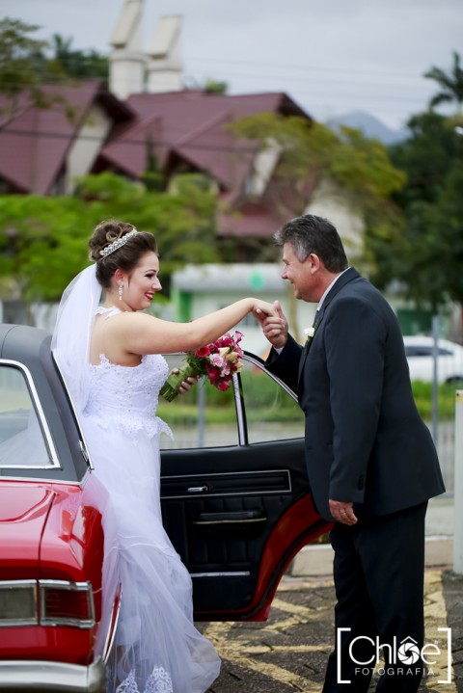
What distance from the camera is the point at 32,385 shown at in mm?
3754

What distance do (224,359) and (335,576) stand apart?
1.14 meters

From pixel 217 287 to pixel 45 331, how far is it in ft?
110

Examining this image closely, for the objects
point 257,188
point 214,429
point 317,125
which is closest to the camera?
point 214,429

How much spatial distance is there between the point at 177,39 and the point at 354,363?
51751 millimetres

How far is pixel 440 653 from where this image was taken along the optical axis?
5125 mm

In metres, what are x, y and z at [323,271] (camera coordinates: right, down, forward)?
(0.39, -0.32, 4.11)

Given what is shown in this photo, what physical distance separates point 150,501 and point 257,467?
0.84 meters

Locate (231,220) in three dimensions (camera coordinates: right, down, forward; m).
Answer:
(-0.02, -5.13, 39.75)

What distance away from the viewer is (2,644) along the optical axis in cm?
307

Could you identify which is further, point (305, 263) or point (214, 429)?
point (214, 429)

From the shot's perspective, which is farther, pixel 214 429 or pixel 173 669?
pixel 214 429

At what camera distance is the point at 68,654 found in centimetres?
311

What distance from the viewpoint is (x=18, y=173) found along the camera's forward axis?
126ft

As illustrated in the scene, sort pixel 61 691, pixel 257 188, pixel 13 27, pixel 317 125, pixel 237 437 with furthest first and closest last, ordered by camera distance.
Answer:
1. pixel 257 188
2. pixel 317 125
3. pixel 13 27
4. pixel 237 437
5. pixel 61 691

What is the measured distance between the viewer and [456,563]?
6.79 m

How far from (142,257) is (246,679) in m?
2.13

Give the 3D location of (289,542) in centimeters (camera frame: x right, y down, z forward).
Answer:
(29, 98, 491)

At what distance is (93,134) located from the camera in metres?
42.2

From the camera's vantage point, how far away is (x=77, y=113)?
3728 centimetres

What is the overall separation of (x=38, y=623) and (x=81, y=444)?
2.80 ft

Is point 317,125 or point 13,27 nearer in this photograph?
point 13,27

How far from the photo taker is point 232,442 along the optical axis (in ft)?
16.5
